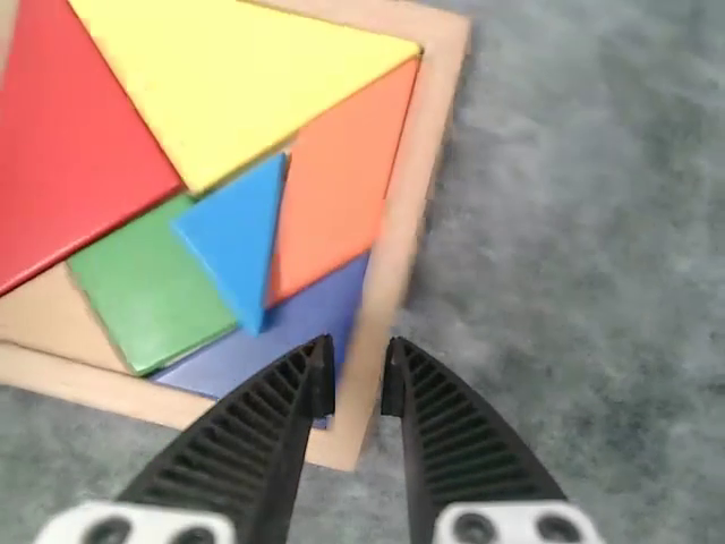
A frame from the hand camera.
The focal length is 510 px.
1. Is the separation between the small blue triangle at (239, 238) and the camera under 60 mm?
No
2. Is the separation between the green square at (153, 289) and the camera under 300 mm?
Yes
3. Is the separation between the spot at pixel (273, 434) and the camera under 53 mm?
No
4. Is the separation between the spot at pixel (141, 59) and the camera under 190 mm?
Yes
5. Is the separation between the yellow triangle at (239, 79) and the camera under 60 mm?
No
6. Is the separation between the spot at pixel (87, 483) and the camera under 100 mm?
No
